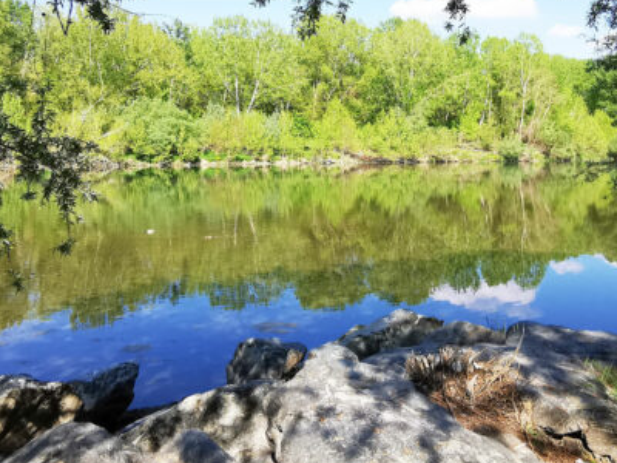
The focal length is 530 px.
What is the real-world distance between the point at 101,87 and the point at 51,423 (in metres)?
58.6

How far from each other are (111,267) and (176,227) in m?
6.18

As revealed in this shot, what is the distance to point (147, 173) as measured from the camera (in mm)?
52020

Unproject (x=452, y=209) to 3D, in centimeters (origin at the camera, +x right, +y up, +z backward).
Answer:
(739, 117, -2749)

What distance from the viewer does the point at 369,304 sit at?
12592mm

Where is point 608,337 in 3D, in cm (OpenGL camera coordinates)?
(402, -141, -733)

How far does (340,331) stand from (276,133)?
182 feet

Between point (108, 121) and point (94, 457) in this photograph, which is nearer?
point (94, 457)

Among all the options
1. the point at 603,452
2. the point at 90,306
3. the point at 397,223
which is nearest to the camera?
the point at 603,452

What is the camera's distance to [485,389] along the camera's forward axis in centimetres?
526

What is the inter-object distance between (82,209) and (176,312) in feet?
57.2

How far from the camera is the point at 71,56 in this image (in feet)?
160

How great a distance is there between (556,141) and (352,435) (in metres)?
75.7

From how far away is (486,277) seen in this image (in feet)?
49.1

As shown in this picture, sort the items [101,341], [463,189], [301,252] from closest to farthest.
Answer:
[101,341] → [301,252] → [463,189]

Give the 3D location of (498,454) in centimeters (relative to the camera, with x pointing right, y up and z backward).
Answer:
(139, -163, -400)

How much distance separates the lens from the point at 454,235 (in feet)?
67.6

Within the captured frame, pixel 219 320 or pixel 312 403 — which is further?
pixel 219 320

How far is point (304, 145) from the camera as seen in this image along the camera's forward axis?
67709 mm

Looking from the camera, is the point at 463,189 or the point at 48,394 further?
the point at 463,189

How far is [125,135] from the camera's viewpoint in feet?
188

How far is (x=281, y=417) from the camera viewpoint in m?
4.69

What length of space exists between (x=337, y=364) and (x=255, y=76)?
70.1 metres
